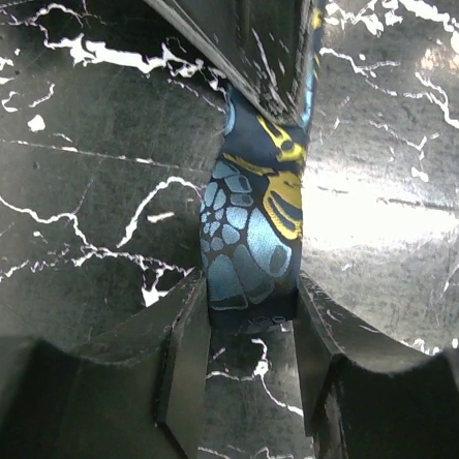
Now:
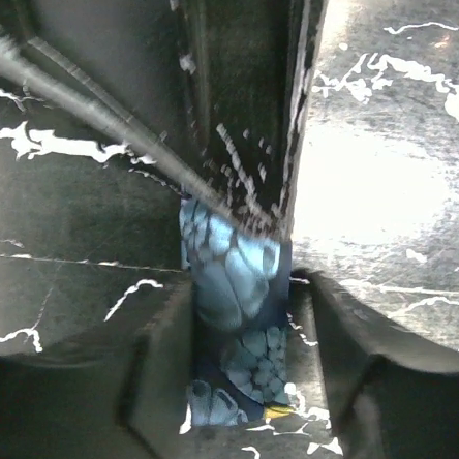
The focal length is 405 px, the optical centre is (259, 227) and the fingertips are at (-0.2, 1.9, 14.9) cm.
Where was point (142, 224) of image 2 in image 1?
[176, 129]
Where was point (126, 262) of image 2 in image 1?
[159, 160]
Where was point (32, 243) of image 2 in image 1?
[80, 138]
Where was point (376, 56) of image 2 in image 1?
out of view
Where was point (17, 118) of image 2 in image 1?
[76, 31]
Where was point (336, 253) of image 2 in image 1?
[346, 168]
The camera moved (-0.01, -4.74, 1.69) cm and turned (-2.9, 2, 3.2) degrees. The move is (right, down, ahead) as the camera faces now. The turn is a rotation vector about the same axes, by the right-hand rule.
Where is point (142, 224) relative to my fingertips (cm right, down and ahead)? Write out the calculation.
Same point in image 1: (176, 129)
Lens distortion: small
Without the rotation = (176, 129) rotated by (2.9, -2, -3.2) degrees = (154, 111)
Disparity in y = 111 - 224 = -113 px
Pixels from centre = 111 - 227 = -116 px
Depth = (focal length × move down - pixels from centre × move ahead) / disparity = (405 × (-4.74) - (-116) × 1.69) / (-113) = (-1919.7 - (-196.04)) / (-113) = -1723.66 / (-113) = 15.3 cm
Right of the camera = (x - centre x) × depth / focal length = (142 - 259) × 15.3 / 405 = -4.4 cm
Down from the camera = (y - centre y) × depth / focal length = (224 - 227) × 15.3 / 405 = -0.1 cm
Offset = (right, down, depth) - fingertips = (-4.4, -0.1, 15.3) - (-0.2, 1.9, 14.9) = (-4.2, -2.0, 0.4) cm
Between the fingers? no
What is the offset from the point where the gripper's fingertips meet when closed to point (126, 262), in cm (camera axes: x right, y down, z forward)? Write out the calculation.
Same point in image 1: (159, 160)
Lens distortion: small
Without the rotation = (159, 160) rotated by (2.9, -2, -3.2) degrees = (139, 144)
Disparity in y = 144 - 262 = -118 px
Pixels from centre = 144 - 227 = -83 px
Depth = (focal length × move down - pixels from centre × move ahead) / disparity = (405 × (-4.74) - (-83) × 1.69) / (-118) = (-1919.7 - (-140.27)) / (-118) = -1779.43 / (-118) = 15.1 cm
Right of the camera = (x - centre x) × depth / focal length = (126 - 259) × 15.1 / 405 = -5.0 cm
Down from the camera = (y - centre y) × depth / focal length = (262 - 227) × 15.1 / 405 = 1.3 cm
Offset = (right, down, depth) - fingertips = (-5.0, 1.3, 15.1) - (-0.2, 1.9, 14.9) = (-4.8, -0.6, 0.2) cm
Between the fingers? maybe
